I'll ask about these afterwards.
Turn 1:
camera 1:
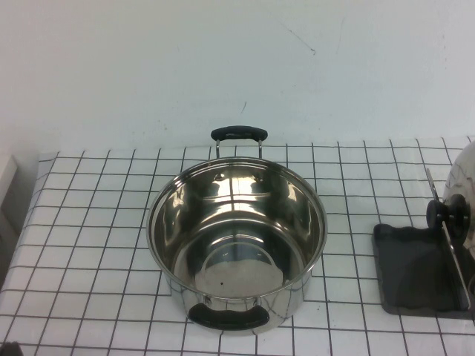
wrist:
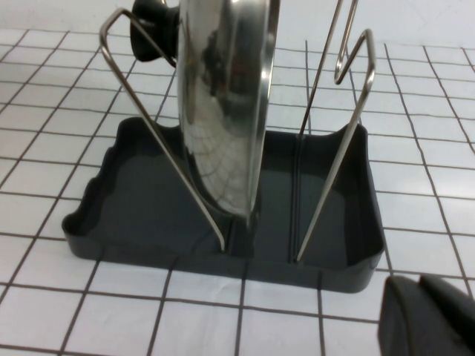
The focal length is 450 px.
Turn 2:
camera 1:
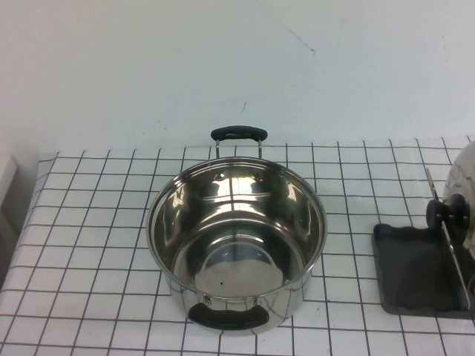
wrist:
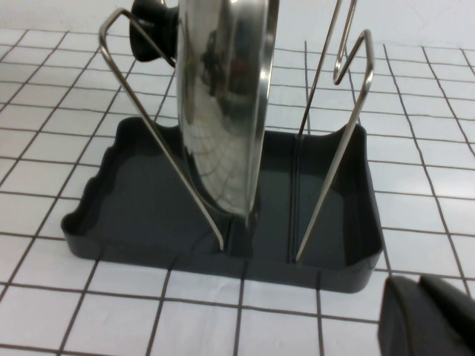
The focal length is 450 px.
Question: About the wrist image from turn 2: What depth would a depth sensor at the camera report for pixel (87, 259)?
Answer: About 31 cm

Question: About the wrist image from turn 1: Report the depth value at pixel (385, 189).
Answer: About 38 cm

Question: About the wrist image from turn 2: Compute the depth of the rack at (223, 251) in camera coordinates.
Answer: About 32 cm

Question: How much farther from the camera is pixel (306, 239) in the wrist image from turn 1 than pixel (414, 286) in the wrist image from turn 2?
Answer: 21 cm

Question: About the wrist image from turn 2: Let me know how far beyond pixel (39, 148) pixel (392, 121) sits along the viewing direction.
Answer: About 6 cm

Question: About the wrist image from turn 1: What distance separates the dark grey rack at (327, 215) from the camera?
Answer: About 35 cm

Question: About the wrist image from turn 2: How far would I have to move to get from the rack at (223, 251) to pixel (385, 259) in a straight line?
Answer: About 12 cm

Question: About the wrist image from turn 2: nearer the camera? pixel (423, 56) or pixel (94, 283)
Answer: Pixel (94, 283)

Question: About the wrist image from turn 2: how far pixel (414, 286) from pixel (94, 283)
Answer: About 24 cm

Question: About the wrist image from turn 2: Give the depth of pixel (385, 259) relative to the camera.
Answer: About 33 cm

